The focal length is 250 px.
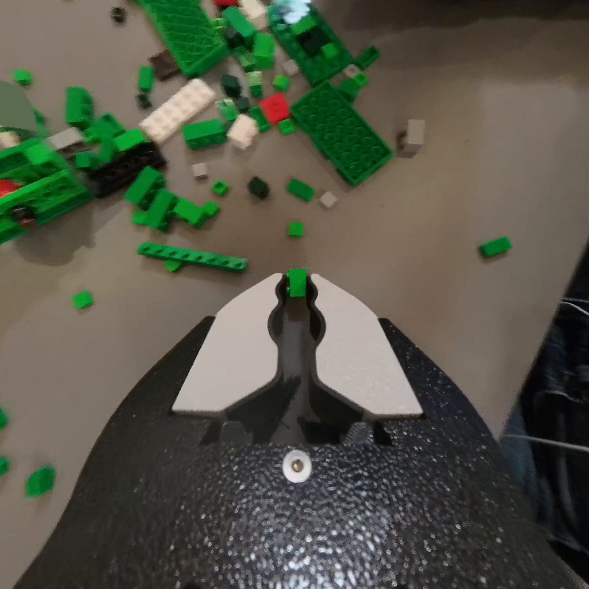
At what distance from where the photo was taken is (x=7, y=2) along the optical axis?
0.169m

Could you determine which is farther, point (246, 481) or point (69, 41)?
point (69, 41)

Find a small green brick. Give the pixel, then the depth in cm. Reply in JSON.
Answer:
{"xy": [296, 284], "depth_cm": 13.7}

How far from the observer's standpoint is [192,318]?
148 millimetres

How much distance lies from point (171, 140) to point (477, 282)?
0.691 feet

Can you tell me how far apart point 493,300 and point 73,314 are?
251 mm

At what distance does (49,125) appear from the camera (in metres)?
0.161

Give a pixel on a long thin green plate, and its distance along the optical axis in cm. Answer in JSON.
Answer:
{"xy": [191, 256], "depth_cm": 14.6}

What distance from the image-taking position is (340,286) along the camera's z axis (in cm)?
14.9

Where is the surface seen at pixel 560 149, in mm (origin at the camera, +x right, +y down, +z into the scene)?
(169, -92, 157)

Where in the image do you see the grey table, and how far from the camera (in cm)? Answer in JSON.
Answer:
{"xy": [446, 197], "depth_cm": 15.5}

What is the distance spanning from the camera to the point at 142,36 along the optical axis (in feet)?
0.548

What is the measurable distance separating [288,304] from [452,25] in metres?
0.219

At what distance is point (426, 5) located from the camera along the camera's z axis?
0.553 feet

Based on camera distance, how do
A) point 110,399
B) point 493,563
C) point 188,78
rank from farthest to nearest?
point 188,78 > point 110,399 > point 493,563

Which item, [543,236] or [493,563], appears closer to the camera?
[493,563]

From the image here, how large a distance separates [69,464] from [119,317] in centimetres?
8.6

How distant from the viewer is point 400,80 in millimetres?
163

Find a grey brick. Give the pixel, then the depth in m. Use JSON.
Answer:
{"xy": [413, 136], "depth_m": 0.150}

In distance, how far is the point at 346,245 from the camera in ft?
0.498

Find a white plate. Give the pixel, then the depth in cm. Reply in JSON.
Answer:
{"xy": [178, 110], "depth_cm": 15.8}

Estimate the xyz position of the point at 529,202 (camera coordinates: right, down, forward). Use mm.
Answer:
(146, -57, 154)
